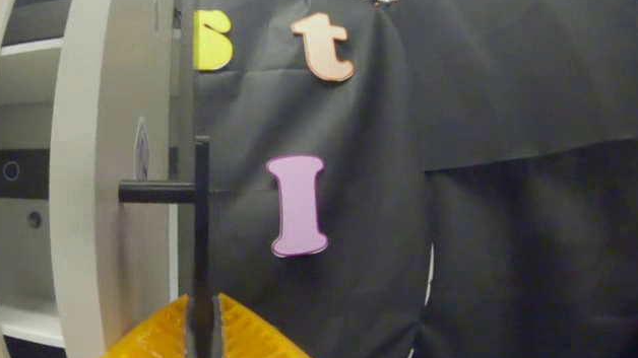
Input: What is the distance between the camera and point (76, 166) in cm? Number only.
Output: 7.8
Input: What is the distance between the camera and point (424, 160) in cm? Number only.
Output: 41.1
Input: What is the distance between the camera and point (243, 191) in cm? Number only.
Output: 35.9
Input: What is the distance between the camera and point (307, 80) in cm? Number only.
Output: 39.0
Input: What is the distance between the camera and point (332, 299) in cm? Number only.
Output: 38.2
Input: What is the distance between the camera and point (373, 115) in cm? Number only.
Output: 40.9
